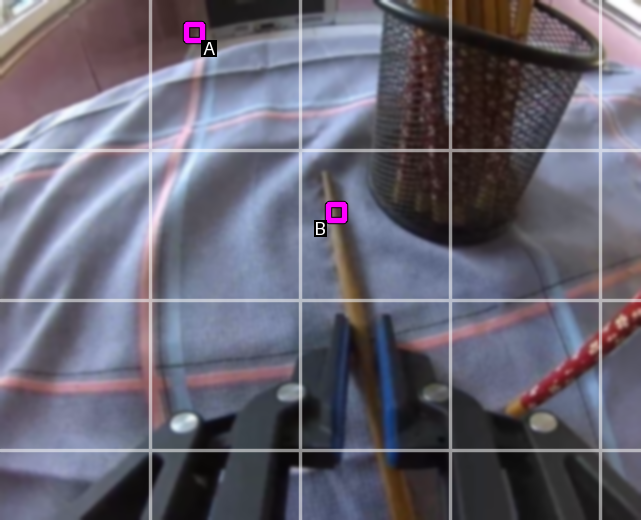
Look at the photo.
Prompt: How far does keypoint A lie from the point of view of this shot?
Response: 179.7 cm

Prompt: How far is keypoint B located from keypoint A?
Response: 233.8 cm

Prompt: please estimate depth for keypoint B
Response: 16.0 cm

